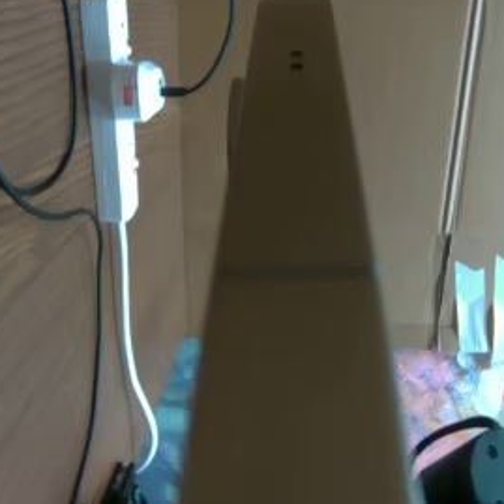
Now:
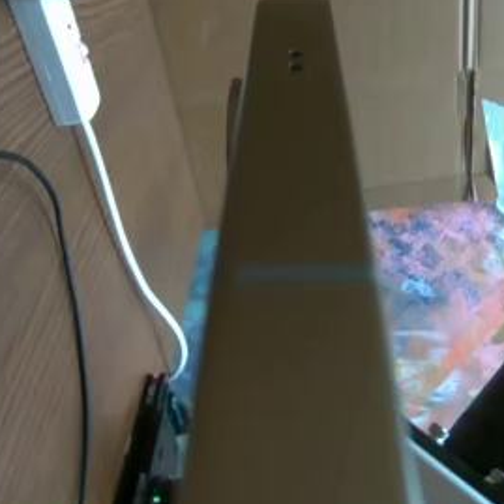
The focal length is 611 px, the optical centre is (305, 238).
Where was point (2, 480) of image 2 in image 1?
out of view
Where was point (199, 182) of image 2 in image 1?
[189, 292]
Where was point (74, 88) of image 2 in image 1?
[122, 193]
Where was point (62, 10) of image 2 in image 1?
[128, 130]
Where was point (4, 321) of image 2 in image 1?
[31, 377]
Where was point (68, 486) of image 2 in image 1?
out of view
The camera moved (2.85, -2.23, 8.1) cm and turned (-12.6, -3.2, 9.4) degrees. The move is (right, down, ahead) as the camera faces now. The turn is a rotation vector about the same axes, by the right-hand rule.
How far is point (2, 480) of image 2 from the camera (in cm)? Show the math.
In image 1: out of view, so can't triangulate
Depth ≈ 36.7 cm
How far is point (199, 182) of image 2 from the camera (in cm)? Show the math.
In image 1: (189, 292)
Lens distortion: small
Without the rotation = (189, 292) rotated by (12.6, 3.2, -9.4) degrees = (223, 173)
Shift in x = 223 − 199 = 24 px
Pixels from centre = 223 − 305 = -82 px
Depth = (focal length × move right − pixels from centre × move ahead) / shift = (611 × 2.85 − (-82) × 8.1) / 24 = (1741.35 − (-664.2)) / 24 = 2405.55 / 24 = 100.2 cm
